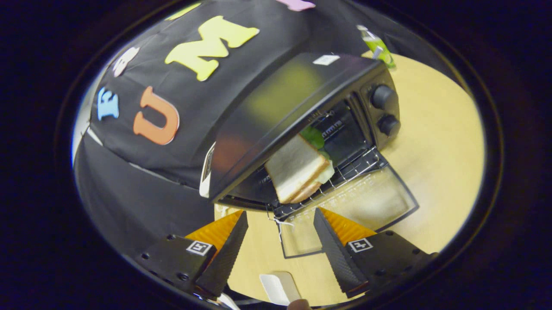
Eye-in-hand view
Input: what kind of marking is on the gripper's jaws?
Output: black and white square tags
Input: please estimate depth for the toaster oven at (302, 125)
Measure in millimeters. Format: JSON
Output: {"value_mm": 142}
Input: How much distance separates the camera from the spot at (216, 145) in millimeters? Format: JSON
Output: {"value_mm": 310}
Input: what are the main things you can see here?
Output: toaster oven, sandwich, foam-like letters, black cloth, table, gripper jaws
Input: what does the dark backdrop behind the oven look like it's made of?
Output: it looks like it's made of black fabric.
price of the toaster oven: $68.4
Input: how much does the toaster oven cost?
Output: the toaster oven costs $68.4.
